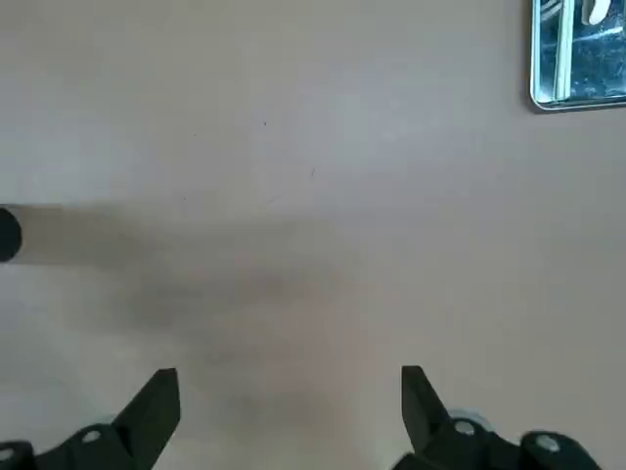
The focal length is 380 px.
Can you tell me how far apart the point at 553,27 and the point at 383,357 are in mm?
530

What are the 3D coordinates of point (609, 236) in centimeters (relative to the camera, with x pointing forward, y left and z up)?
(55.5, -43.6, 0.0)

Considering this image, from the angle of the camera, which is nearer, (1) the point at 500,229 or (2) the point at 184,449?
(1) the point at 500,229

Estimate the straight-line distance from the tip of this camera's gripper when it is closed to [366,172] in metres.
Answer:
0.43

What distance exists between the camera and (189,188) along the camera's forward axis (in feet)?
1.87

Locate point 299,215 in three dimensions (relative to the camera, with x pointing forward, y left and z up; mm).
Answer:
(569, 22, 31)

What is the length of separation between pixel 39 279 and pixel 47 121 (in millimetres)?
248

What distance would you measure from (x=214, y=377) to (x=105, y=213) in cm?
31.3

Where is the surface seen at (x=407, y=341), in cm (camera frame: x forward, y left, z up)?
(59.5, -14.6, -16.4)

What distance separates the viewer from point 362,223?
567 millimetres

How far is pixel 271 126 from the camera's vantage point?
1.801 ft

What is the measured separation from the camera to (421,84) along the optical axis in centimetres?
53.0

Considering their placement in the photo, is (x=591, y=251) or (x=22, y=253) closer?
(x=591, y=251)

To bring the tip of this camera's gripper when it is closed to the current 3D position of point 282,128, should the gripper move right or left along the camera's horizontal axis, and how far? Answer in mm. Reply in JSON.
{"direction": "left", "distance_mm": 38}

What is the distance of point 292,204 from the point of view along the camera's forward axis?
22.32 inches

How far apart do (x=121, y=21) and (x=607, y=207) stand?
749 millimetres

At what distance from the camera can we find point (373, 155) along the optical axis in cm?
55.0

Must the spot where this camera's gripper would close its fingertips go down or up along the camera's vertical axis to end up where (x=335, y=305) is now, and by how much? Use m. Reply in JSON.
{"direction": "down", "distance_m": 0.053}

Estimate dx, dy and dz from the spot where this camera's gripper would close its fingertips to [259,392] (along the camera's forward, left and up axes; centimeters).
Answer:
(46.5, 8.1, -20.1)

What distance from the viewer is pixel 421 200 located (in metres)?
0.56

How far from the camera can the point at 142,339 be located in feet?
2.01

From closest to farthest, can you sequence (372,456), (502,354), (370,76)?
1. (370,76)
2. (502,354)
3. (372,456)

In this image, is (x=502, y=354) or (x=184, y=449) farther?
(x=184, y=449)

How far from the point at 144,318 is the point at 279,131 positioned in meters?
0.37

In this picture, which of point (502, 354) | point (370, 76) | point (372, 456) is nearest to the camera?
point (370, 76)

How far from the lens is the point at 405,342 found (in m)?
0.60

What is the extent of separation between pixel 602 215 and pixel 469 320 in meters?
0.24
